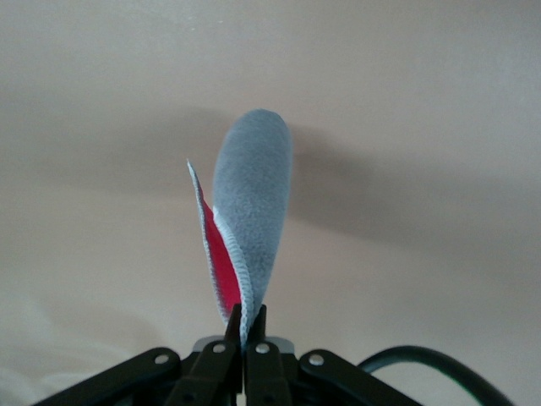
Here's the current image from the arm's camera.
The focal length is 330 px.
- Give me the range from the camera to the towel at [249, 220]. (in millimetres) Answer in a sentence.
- In camera coordinates, the towel at [249, 220] has a depth of 154 mm.
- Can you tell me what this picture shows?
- A black gripper is holding a folded piece of grey fabric with a red inner side and pale stitched edging in front of a plain beige surface.
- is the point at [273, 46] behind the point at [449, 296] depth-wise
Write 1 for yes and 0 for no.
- 0
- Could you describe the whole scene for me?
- Black gripper jaws with visible screws come in from the bottom of the view and pinch a soft, bluish-grey piece of fabric that shows red inside its fold. A dark cable curves away at the lower right. The background is a plain, beige surface with soft shadows across it.
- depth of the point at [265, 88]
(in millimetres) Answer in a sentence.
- In this image, the depth of the point at [265, 88] is roughly 464 mm.
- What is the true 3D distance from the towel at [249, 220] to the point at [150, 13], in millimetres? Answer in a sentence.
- The real-world distance between the towel at [249, 220] and the point at [150, 13] is approximately 418 mm.
